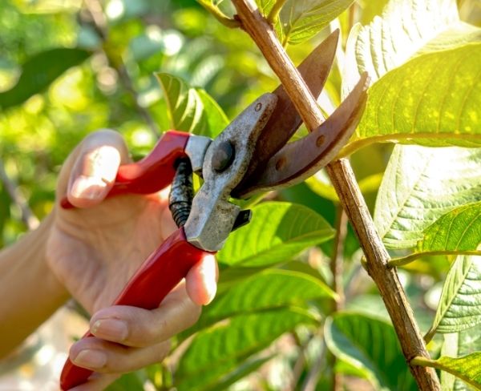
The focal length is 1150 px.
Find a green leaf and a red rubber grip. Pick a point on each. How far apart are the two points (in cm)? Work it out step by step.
Green leaf: pixel (264, 295), depth ~ 65.0 cm
Red rubber grip: pixel (148, 169), depth ~ 56.5 cm
Difference across the image ~ 9.1 cm
Depth difference = 65.0 - 56.5 = 8.5 cm
Straight-line distance = sqrt(difference across the image**2 + depth difference**2) = sqrt(9.1**2 + 8.5**2) = 12.5 cm
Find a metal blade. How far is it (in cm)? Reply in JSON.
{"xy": [286, 106], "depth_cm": 48.6}
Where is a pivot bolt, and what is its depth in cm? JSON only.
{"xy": [223, 156], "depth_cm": 48.9}
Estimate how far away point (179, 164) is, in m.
0.545
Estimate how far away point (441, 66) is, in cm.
42.0
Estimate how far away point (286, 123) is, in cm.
48.3
